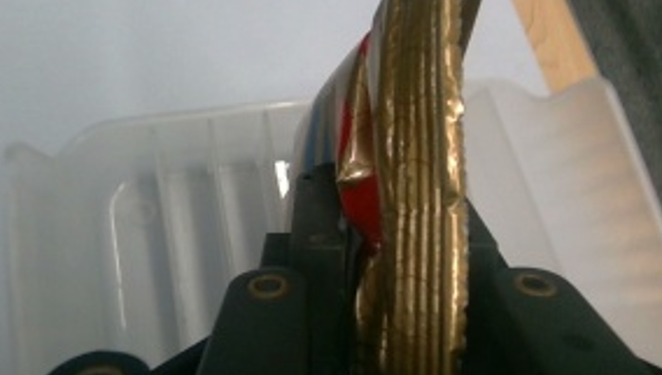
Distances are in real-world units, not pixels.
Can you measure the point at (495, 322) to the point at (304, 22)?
They're about 26.1 cm apart.
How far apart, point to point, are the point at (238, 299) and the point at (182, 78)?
Around 22.7 cm, point to point.
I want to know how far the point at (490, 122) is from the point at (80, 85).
Estimated: 21.0 cm.
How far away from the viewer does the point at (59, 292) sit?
The point at (59, 292) sits about 23.5 cm away.
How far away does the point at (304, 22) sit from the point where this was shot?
The camera is 30.0 cm from the point at (304, 22).
